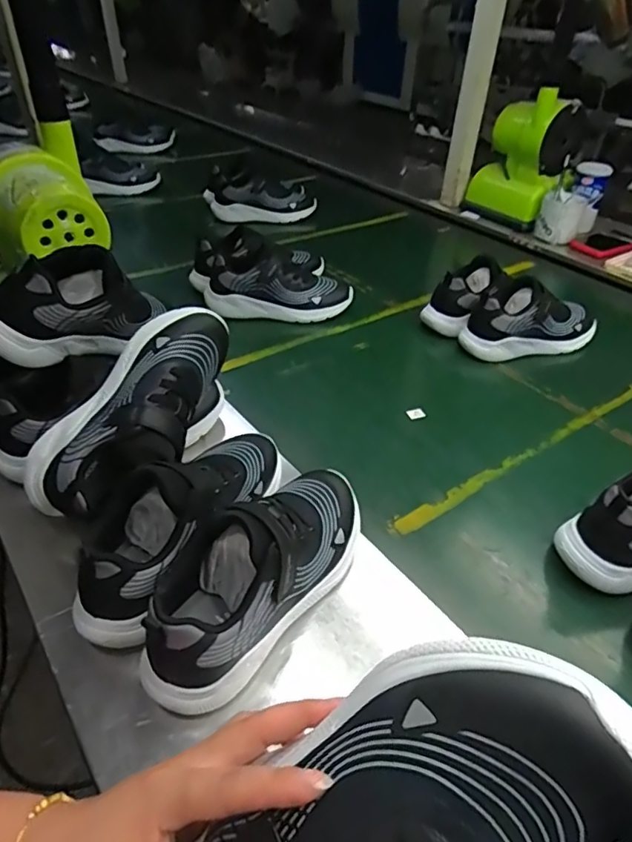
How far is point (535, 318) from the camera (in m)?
0.735
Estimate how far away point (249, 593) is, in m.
0.370
